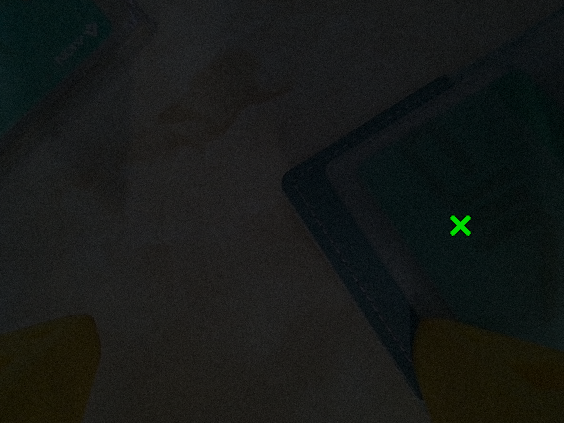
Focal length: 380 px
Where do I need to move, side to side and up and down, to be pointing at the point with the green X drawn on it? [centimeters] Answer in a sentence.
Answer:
Pointing the fingers straight at the point with the green X drawn on it calls for a shift of 5.2 cm right and 2.4 cm up.
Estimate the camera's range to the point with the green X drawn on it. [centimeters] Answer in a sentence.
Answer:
The estimated depth of the point with the green X drawn on it from the camera is 9.6 cm.
